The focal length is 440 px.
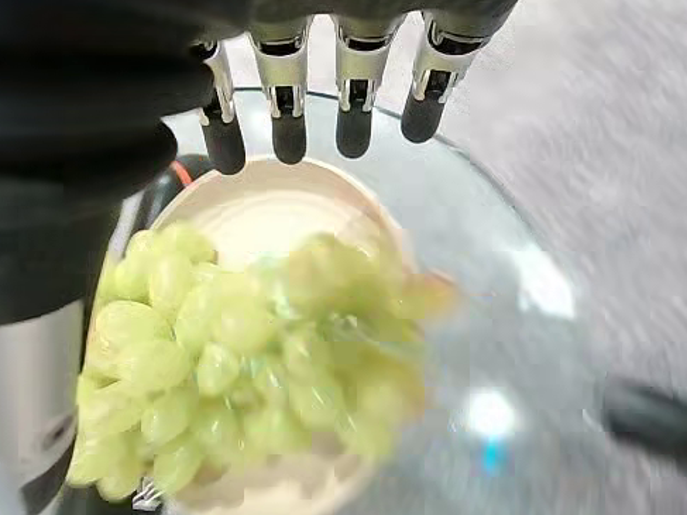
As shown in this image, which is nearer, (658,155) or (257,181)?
(257,181)

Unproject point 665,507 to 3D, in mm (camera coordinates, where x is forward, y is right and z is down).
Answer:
(514, 347, 271)

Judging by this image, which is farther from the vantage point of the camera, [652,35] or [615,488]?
[652,35]

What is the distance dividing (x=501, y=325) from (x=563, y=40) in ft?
1.391

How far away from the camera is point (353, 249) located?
0.461 ft

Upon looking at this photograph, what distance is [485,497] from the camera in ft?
1.879

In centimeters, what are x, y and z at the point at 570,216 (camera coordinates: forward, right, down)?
(61.1, 29.7, -5.4)

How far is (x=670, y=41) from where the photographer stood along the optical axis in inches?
24.69

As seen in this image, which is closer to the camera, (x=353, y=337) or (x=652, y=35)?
(x=353, y=337)

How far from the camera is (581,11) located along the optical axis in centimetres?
67.3

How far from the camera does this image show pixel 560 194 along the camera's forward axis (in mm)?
621

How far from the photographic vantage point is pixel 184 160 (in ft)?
1.131

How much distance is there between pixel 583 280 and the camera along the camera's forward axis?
1.936 ft

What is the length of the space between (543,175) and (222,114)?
1.944 ft

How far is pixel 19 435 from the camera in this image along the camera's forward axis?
65 mm

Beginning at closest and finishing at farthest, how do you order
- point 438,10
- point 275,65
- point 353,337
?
point 438,10
point 275,65
point 353,337

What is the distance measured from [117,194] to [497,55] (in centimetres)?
75.0

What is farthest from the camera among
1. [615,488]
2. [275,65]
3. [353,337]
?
[615,488]

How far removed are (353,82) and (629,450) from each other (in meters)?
0.576

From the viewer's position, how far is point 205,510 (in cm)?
20.3

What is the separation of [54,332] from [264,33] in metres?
0.085

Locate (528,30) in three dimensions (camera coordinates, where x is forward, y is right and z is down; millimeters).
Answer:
(690, 276, -342)

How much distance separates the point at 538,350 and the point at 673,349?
0.459 feet
